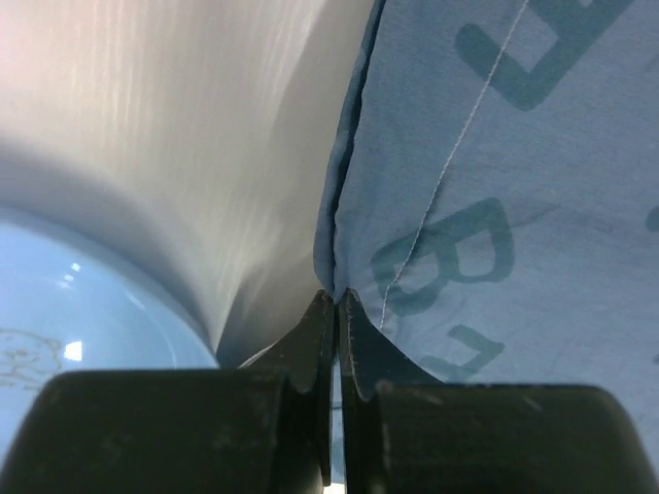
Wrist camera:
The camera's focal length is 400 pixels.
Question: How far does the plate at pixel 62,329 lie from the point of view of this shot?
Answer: The plate at pixel 62,329 is at a depth of 7.0 inches.

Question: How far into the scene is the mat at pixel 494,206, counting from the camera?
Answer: From where the picture was taken, the mat at pixel 494,206 is about 6.2 inches away.

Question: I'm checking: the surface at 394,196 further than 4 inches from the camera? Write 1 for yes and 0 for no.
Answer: 1

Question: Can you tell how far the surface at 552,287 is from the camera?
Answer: By my estimate, the surface at 552,287 is 7.3 inches from the camera.

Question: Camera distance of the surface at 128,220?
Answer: The estimated depth of the surface at 128,220 from the camera is 5.9 inches.

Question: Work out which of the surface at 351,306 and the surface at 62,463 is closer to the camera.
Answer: For the surface at 351,306 versus the surface at 62,463, closer to the camera is the surface at 62,463.

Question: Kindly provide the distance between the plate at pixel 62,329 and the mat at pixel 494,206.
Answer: The 3D distance between the plate at pixel 62,329 and the mat at pixel 494,206 comes to 7.6 inches.

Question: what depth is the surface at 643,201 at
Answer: The surface at 643,201 has a depth from the camera of 6.3 inches.

